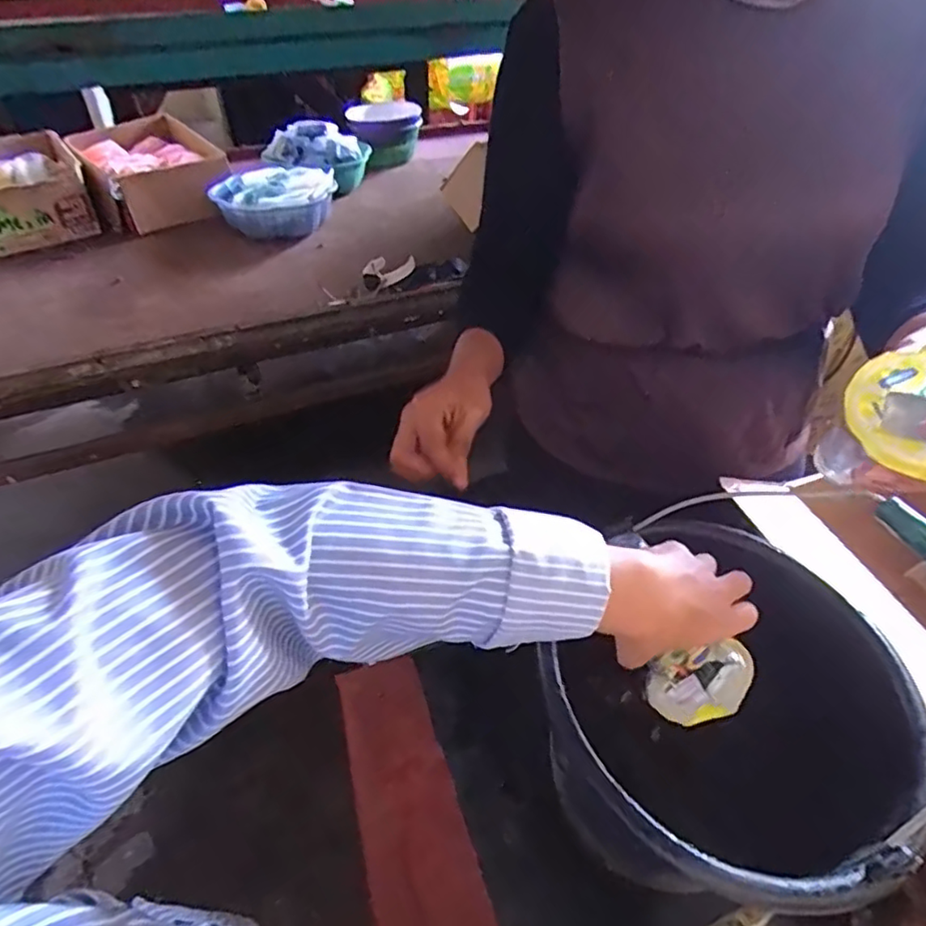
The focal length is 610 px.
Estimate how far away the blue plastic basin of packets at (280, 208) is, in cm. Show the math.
Opposite edges: (207, 191), (336, 190)
Actual span ≈ 28.6 cm
Apparent span = sqrt((336 - 207)^2 + (191 - 190)^2) = 129 px
Distance from the camera = focal length * actual span / apparent span = 610 * 28.6 / 129 = 135.2 cm
